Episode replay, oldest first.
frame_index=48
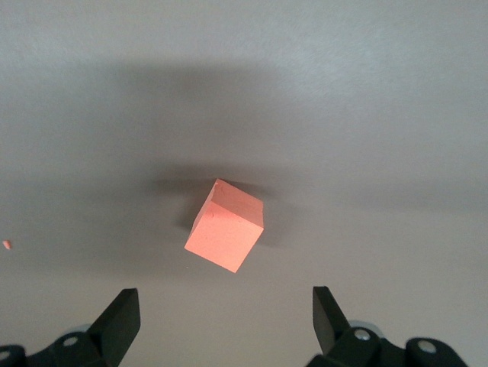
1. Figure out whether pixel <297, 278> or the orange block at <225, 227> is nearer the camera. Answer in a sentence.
That's the orange block at <225, 227>.
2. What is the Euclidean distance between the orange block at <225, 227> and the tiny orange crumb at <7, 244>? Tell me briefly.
Just about 12.0 inches.
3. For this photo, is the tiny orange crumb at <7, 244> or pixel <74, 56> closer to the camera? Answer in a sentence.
It looks like pixel <74, 56> is nearer.
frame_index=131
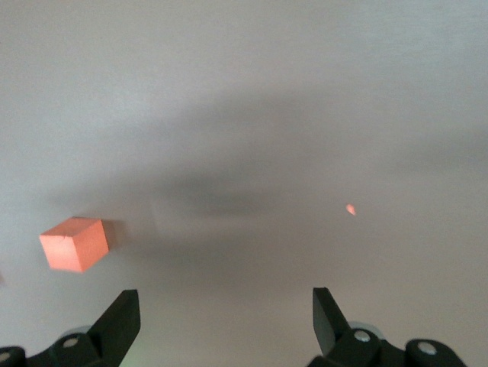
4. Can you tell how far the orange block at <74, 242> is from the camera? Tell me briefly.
Somewhere near 16.6 inches.
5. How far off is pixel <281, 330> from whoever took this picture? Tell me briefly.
Around 17.8 inches.
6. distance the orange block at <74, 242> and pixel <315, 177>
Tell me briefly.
About 13.8 inches.
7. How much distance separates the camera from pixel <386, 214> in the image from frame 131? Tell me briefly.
Around 13.5 inches.
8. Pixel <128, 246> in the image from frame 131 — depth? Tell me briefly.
18.7 inches or so.
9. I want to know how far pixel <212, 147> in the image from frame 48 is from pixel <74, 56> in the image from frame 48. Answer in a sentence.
They're about 6.5 inches apart.
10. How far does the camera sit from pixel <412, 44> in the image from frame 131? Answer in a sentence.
That's 11.0 inches.
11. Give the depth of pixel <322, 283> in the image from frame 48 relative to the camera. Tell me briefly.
14.9 inches, roughly.
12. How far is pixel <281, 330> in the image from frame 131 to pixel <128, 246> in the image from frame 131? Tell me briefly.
Roughly 10.8 inches.
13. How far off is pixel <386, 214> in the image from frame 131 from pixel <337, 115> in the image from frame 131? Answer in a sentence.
It's about 5.1 inches.
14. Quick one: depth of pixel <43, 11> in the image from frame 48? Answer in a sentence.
That's 11.0 inches.
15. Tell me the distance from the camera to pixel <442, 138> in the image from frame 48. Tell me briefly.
Roughly 12.1 inches from the viewpoint.
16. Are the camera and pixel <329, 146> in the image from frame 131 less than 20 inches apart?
yes
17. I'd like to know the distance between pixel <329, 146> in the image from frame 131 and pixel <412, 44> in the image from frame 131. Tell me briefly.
Around 4.9 inches.
